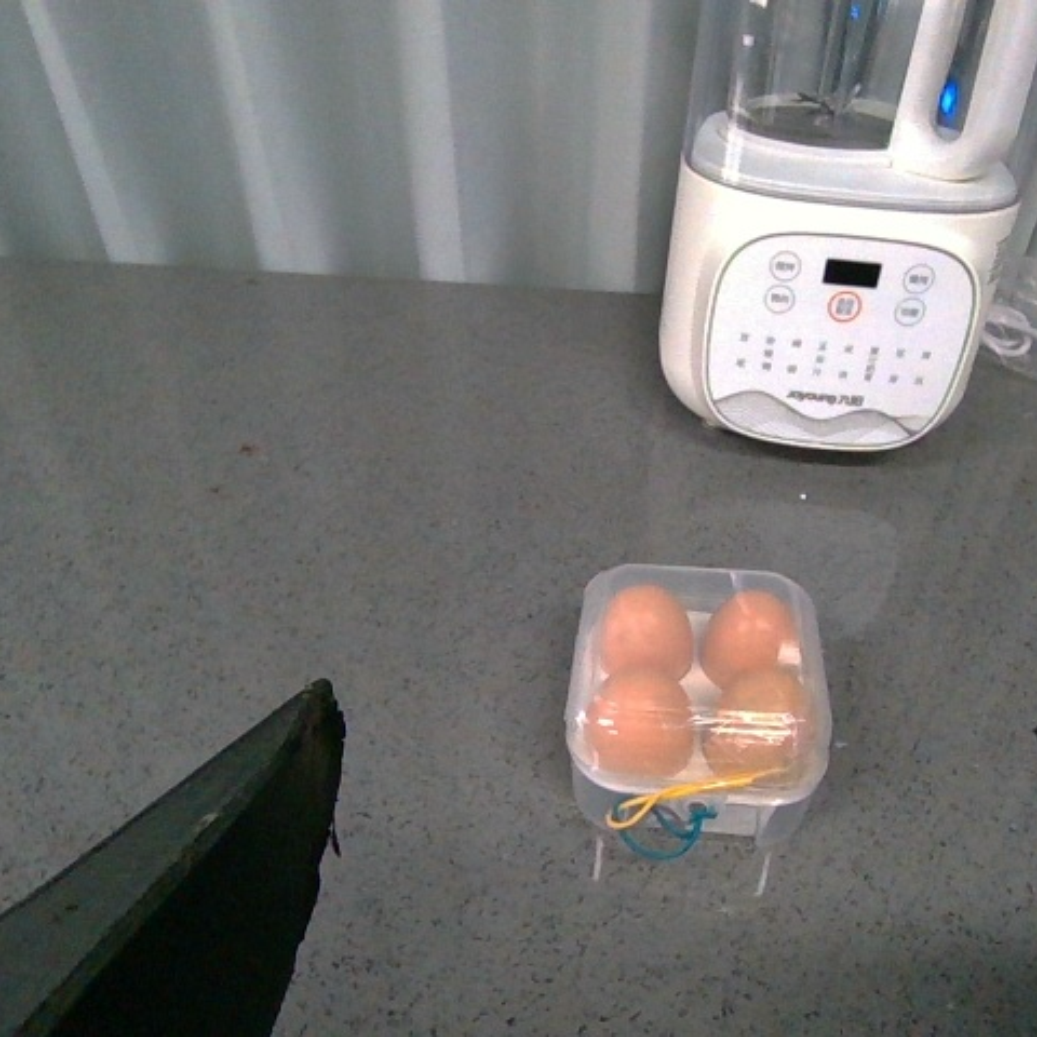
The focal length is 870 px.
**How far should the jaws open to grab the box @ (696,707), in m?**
0.100 m

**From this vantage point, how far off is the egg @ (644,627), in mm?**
355 mm

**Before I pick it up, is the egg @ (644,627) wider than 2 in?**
no

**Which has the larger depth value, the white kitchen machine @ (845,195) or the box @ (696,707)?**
the white kitchen machine

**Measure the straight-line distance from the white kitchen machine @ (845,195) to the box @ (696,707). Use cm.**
30.9 cm

